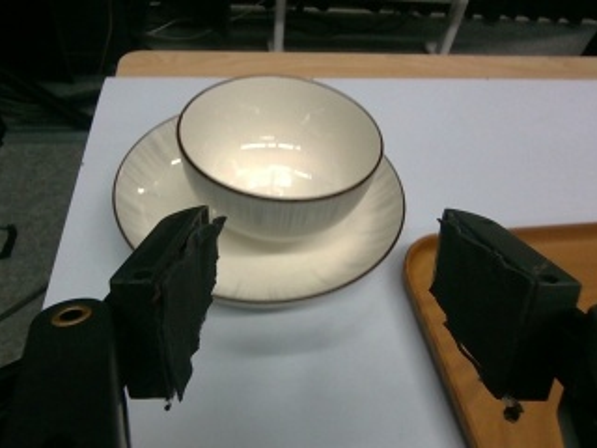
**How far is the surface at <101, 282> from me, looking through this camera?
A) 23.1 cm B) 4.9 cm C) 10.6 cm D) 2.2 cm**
A

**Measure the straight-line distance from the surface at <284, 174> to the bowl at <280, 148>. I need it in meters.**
0.019 m

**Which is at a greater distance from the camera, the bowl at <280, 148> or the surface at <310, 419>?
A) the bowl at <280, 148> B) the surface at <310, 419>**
A

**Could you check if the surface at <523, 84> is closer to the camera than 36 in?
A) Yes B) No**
A

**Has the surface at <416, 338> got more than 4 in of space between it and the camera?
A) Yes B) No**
A

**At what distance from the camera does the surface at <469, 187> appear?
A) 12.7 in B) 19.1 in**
A

